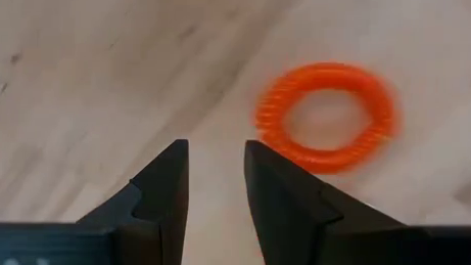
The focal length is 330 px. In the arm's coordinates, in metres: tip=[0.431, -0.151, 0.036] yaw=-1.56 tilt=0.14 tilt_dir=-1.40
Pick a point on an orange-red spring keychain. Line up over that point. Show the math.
Orange-red spring keychain: pixel (323, 76)
Spot straight below the gripper: (208, 126)
Error right in the picture ≈ 0.042 m
Error up in the picture ≈ 0.022 m
Picture right, in the arm's axes = (cos(yaw), sin(yaw)) = (cos(-1.56), sin(-1.56)) = (0.011, -1.000)
Picture up, in the arm's axes = (-sin(yaw), cos(yaw)) = (1.000, 0.011)
Move = error right × picture right + error up × picture up = 0.042 × (0.011, -1.000) + 0.022 × (1.000, 0.011) = (0.022, -0.042) m
Goal = tip + move = (0.431, -0.151) + (0.022, -0.042) = (0.453, -0.193) m
Distance to move = √(0.022² + (-0.042)²) = 0.047 m
Lined up to begin with (within 0.02 m)? 0.047 ≥ 0.02, so no
